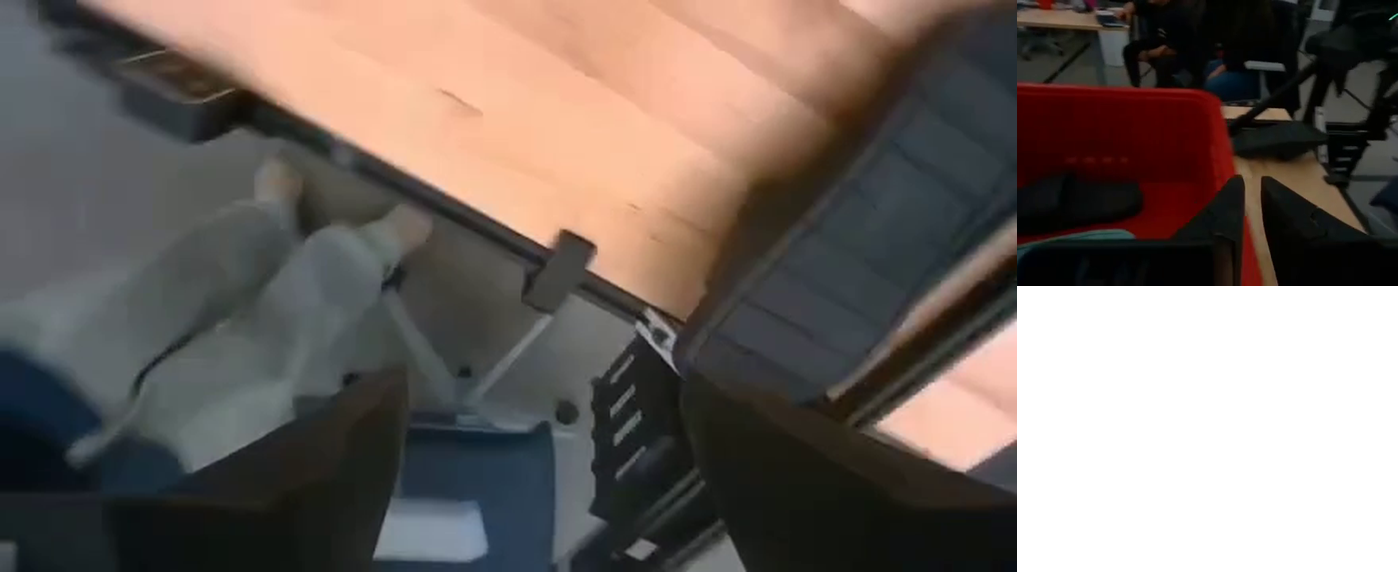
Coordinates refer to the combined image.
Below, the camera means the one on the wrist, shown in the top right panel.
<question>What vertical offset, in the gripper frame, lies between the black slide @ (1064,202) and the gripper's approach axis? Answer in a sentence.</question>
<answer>In the end effector frame, the vertical misalignment between the approach axis and the black slide @ (1064,202) is 0.171 m down.</answer>
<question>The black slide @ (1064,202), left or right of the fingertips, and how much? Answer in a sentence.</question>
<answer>The side offset from the fingertips to the black slide @ (1064,202) works out to 0.277 m left.</answer>
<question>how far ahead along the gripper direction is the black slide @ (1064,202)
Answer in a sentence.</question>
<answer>The gripper's remaining advance to be level with the black slide @ (1064,202) is 0.259 m.</answer>
